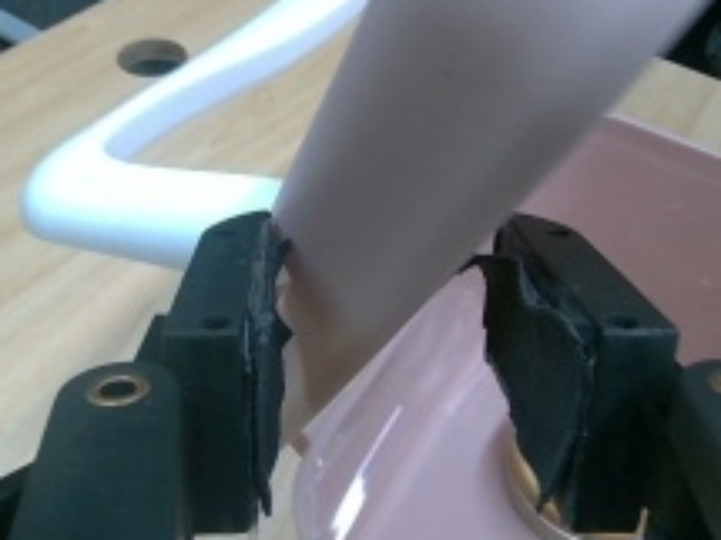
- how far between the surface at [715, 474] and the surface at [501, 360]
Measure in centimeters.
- 4.1 cm
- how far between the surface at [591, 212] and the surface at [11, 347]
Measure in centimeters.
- 27.7 cm
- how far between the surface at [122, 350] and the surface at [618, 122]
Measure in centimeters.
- 24.5 cm
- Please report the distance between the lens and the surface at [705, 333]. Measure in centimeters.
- 33.0 cm
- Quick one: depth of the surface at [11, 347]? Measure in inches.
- 13.5 in
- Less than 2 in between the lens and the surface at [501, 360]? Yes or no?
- no
